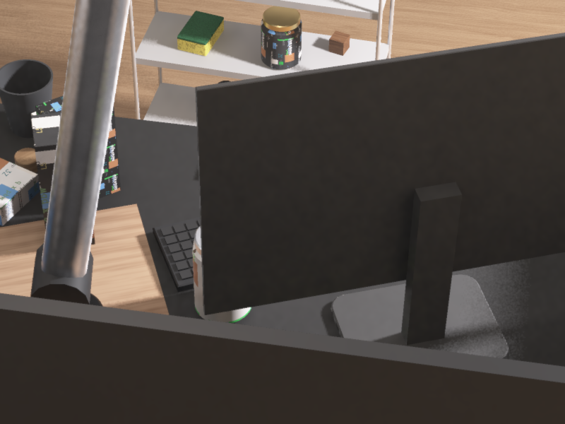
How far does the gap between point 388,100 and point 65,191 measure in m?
0.424

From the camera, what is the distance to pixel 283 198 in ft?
6.210

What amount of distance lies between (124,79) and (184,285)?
180.3 centimetres

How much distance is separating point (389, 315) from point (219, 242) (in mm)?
341

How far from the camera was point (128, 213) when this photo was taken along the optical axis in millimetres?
2307

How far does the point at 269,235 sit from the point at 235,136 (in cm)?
17.8

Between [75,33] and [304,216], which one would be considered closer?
[75,33]

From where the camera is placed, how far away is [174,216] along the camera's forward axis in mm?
2302

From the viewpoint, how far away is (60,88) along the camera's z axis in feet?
12.717

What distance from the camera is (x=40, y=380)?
59.78 inches

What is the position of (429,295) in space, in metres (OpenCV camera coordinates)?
(0.197, 0.112, 2.044)

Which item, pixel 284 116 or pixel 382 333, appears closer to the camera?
pixel 284 116

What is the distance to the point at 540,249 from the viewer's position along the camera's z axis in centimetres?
207.8

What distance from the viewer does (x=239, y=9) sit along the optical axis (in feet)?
13.570

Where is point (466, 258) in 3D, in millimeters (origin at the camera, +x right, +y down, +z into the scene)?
(248, 62, 2053)

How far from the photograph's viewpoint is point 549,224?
6.720ft
